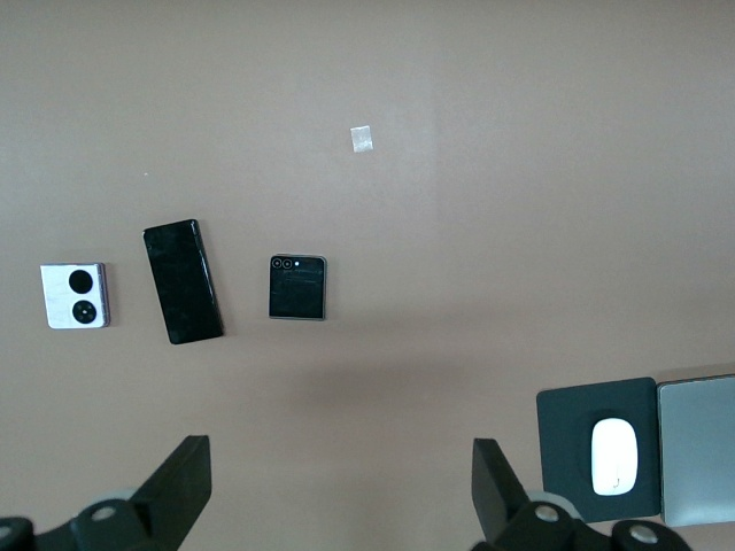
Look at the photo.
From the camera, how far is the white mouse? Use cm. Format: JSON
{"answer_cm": 59.6}
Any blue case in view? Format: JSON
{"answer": false}
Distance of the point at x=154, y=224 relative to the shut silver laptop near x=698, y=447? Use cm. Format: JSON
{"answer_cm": 78.6}
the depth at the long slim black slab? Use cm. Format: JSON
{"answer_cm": 57.7}
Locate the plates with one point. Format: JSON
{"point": null}
